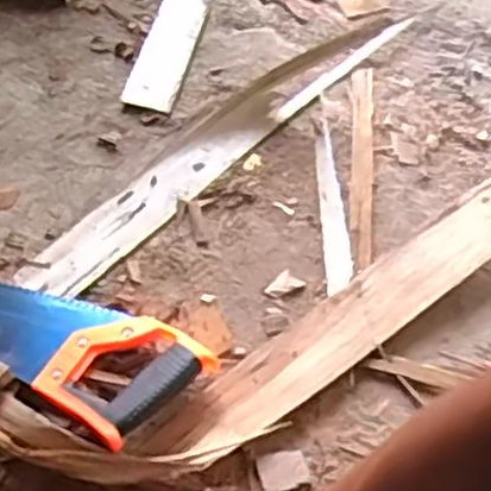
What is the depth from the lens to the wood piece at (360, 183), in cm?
90.1
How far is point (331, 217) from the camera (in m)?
0.85
